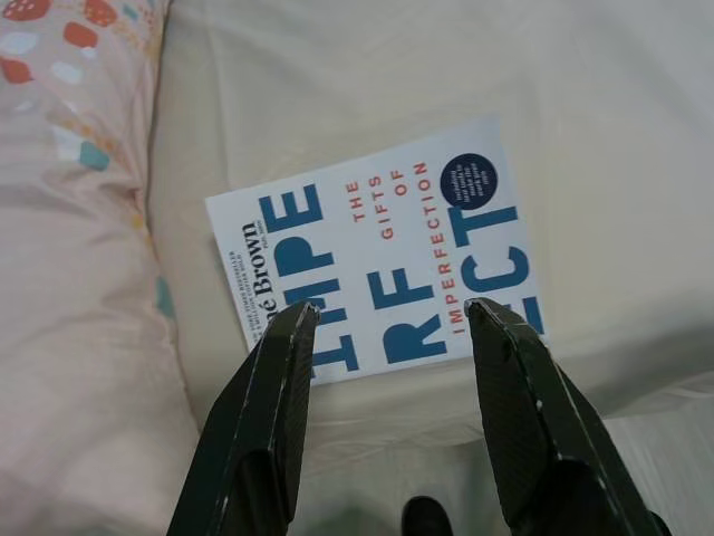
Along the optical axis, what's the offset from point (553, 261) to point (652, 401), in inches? My estimate is 3.0 inches.
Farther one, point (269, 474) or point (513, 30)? Point (513, 30), by depth.
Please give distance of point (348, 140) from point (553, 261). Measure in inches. Best guess: 7.6 inches.
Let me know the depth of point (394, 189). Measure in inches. The depth is 12.0 inches.
